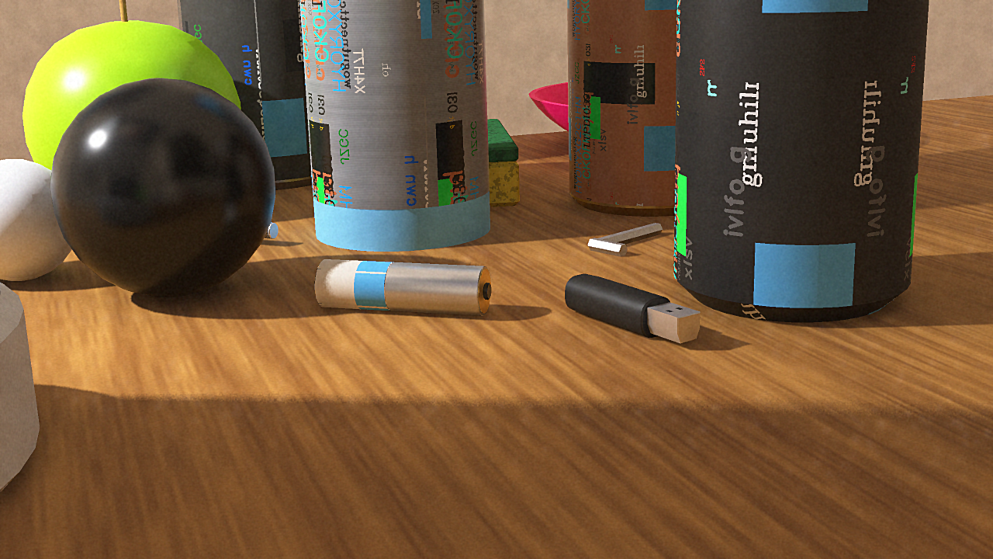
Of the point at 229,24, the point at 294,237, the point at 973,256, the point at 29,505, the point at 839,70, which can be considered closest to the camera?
the point at 29,505

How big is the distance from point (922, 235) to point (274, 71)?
0.276 meters

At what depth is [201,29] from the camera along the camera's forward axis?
1.728ft

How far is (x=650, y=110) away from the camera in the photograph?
1.498 feet

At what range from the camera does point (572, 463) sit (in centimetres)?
24.9

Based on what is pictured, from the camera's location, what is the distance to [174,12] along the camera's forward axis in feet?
11.895

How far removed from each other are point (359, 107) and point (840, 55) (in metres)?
0.171

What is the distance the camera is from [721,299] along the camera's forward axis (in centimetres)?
33.9

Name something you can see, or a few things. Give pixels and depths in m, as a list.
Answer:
- hex key (622,238): 0.426 m
- battery (403,286): 0.348 m

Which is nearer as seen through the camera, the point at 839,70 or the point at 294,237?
the point at 839,70

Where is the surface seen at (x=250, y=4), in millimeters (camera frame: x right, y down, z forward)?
(-105, -117, 518)

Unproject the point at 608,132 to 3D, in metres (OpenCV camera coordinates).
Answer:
(0.043, -0.056, 0.465)

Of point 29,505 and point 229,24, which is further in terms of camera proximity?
point 229,24

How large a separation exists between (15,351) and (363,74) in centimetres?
19.5

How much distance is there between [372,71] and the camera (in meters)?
0.412

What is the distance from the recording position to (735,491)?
234 mm

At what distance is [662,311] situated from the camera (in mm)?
318

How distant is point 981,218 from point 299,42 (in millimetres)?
289
